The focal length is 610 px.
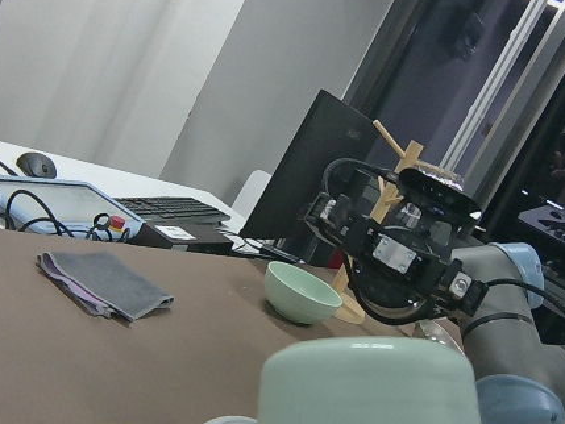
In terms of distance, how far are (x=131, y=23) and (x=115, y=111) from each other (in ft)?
1.262

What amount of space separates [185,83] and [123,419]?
86.46 inches

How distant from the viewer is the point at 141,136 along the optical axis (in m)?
2.680

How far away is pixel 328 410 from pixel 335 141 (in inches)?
45.64

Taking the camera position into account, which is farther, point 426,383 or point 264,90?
point 264,90

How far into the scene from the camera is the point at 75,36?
284.9cm

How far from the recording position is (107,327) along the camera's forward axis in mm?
667

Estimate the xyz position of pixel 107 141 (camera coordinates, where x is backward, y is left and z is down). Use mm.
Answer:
(-2787, 771, -311)

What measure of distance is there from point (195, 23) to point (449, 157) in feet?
4.885

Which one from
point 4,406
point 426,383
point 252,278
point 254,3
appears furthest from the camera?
point 254,3

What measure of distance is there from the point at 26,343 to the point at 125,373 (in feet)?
0.305

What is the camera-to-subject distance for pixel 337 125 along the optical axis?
4.084 ft

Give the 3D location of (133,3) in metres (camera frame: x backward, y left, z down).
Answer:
(-2.674, 0.627, -0.884)

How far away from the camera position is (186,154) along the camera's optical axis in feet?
8.749

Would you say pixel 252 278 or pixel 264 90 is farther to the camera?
pixel 264 90

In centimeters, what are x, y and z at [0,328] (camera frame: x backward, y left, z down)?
(-57.2, 25.4, 10.6)

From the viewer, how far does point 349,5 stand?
2.962 meters

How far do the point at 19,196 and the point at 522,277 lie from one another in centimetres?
85.3

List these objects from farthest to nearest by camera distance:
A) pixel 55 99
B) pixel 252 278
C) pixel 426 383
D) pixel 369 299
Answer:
pixel 55 99
pixel 252 278
pixel 369 299
pixel 426 383

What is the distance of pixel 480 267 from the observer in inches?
24.22

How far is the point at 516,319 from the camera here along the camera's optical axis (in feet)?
1.818

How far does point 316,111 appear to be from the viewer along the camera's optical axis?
3.699 ft

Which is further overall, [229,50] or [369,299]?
[229,50]
